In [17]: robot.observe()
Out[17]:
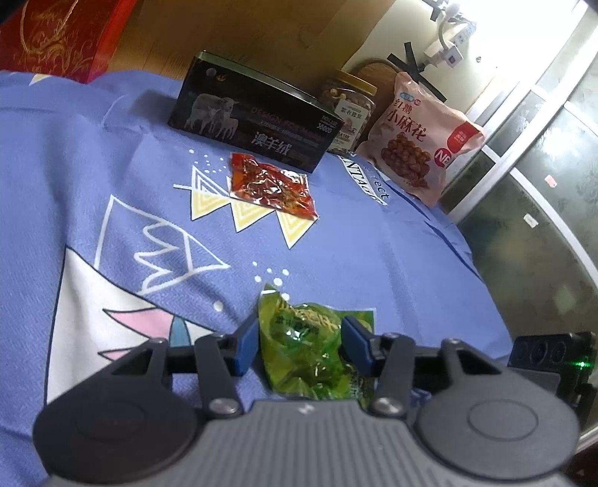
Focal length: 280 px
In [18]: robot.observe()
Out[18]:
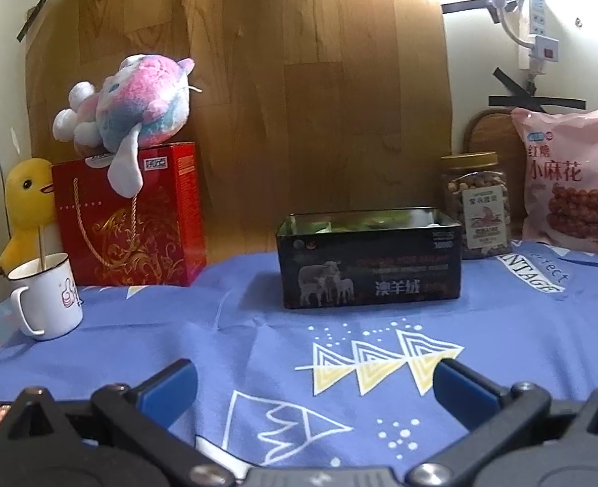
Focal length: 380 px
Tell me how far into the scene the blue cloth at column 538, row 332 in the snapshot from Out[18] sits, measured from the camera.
29.5 cm
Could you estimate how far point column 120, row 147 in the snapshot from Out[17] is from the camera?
18.3 cm
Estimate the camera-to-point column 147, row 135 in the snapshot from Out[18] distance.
44.5 cm
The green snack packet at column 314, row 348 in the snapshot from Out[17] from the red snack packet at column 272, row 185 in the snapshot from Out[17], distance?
17.5 cm
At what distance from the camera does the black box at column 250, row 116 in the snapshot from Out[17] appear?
27.8 cm
